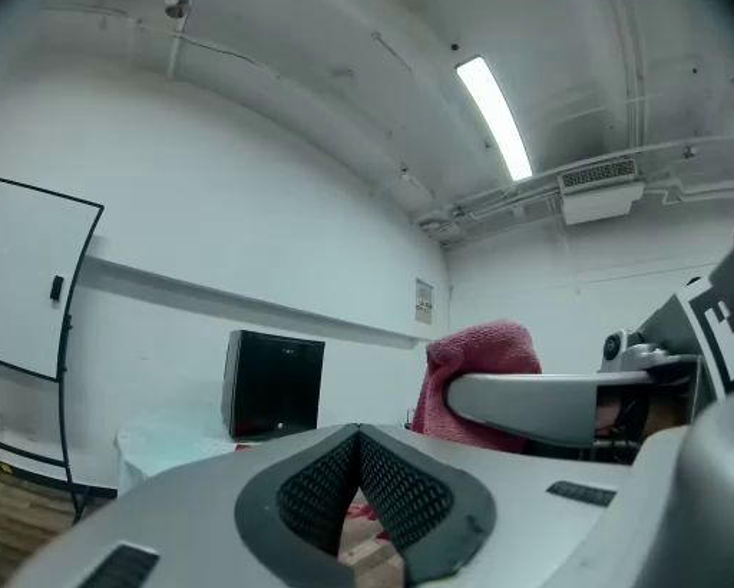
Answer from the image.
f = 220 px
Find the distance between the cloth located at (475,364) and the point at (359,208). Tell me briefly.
About 2.12 m apart.
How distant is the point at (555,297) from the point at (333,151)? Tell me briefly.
Around 2.88 m.
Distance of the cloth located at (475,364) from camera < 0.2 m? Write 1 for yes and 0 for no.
1
